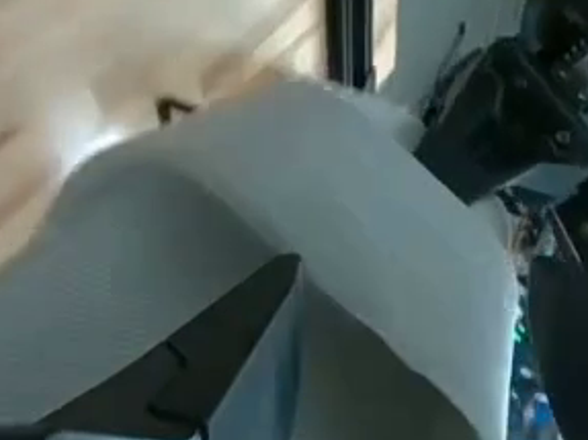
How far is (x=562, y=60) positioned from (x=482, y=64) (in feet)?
0.09

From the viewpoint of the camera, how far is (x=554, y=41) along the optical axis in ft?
0.74

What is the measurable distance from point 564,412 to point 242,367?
0.158 ft

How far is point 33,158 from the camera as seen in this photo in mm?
419

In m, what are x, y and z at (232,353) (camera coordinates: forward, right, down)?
(0.076, -0.006, 0.014)

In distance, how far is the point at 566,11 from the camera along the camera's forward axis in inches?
8.61

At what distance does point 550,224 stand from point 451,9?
385.1 cm

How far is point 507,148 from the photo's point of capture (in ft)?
0.77

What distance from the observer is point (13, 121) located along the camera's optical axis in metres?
0.40

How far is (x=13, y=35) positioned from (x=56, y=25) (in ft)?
0.10

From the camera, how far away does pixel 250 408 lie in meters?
0.08

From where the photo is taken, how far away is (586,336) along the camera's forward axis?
84mm

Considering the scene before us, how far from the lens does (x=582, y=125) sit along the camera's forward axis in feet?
0.73

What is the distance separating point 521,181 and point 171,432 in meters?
0.20

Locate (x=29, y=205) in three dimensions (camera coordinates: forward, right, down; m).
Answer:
(0.430, -0.160, -0.010)

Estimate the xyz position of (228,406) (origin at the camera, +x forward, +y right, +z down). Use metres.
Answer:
(0.069, -0.006, 0.018)

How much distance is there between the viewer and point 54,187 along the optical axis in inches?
17.41

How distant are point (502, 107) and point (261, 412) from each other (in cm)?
18.0
